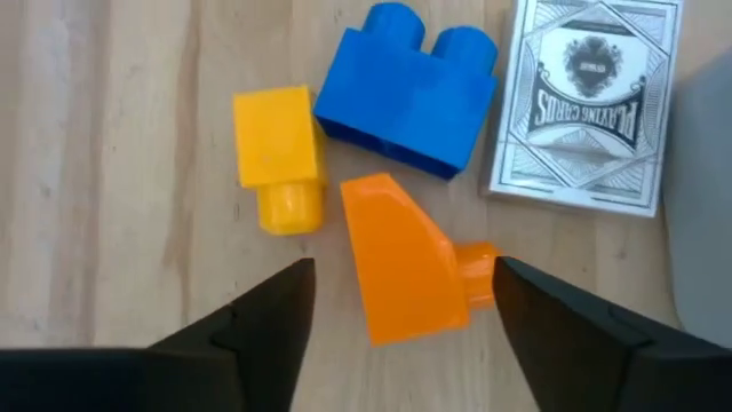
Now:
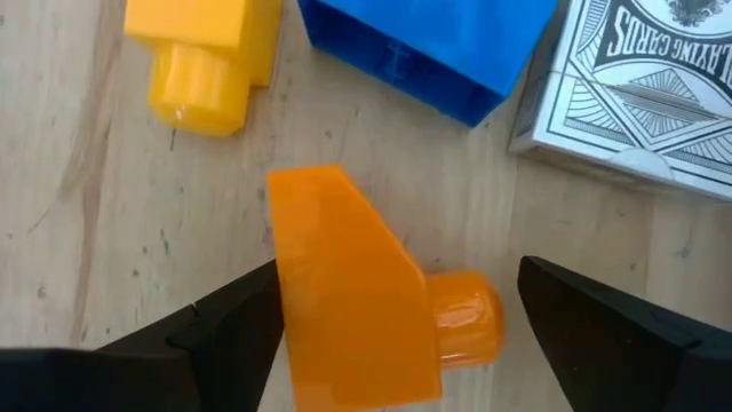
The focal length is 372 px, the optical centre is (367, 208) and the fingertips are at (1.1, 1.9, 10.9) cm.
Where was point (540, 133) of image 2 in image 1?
[494, 185]
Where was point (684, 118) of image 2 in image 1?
[597, 162]
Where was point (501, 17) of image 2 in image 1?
[453, 116]
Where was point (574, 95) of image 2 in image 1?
[516, 156]
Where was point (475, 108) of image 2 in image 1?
[448, 171]
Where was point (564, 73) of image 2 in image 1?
[506, 142]
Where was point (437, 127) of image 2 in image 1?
[425, 184]
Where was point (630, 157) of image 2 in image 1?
[561, 194]
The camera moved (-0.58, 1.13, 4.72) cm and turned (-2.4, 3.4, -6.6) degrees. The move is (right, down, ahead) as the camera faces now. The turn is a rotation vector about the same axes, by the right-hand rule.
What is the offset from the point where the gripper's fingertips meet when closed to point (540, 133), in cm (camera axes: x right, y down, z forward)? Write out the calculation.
In image 1: (494, 185)
Lens distortion: small
Without the rotation = (494, 185) rotated by (2.4, -3.4, 6.6) degrees = (473, 183)
Shift in x = 473 - 540 = -67 px
Pixels from centre = 473 - 367 = 106 px
Depth = (focal length * move right - pixels from centre * move ahead) / shift = (372 * (-0.58) - 106 * 4.72) / (-67) = (-215.76 - 500.32) / (-67) = -716.08 / (-67) = 10.7 cm
Right of the camera = (x - centre x) * depth / focal length = (540 - 367) * 10.7 / 372 = 5.0 cm
Down from the camera = (y - centre y) * depth / focal length = (133 - 208) * 10.7 / 372 = -2.2 cm
Offset = (right, down, depth) - fingertips = (5.0, -2.2, 10.7) - (1.1, 1.9, 10.9) = (3.9, -4.1, -0.2) cm
If I closed now, would that point be between the fingertips? no
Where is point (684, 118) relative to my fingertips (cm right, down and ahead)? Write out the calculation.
In image 1: (597, 162)
Lens distortion: small
Without the rotation = (597, 162) rotated by (2.4, -3.4, 6.6) degrees = (573, 173)
Shift in x = 573 - 684 = -111 px
Pixels from centre = 573 - 367 = 206 px
Depth = (focal length * move right - pixels from centre * move ahead) / shift = (372 * (-0.58) - 206 * 4.72) / (-111) = (-215.76 - 972.32) / (-111) = -1188.08 / (-111) = 10.7 cm
Right of the camera = (x - centre x) * depth / focal length = (684 - 367) * 10.7 / 372 = 9.1 cm
Down from the camera = (y - centre y) * depth / focal length = (118 - 208) * 10.7 / 372 = -2.6 cm
Offset = (right, down, depth) - fingertips = (9.1, -2.6, 10.7) - (1.1, 1.9, 10.9) = (8.0, -4.5, -0.2) cm
If I closed now, would that point be between the fingertips? no
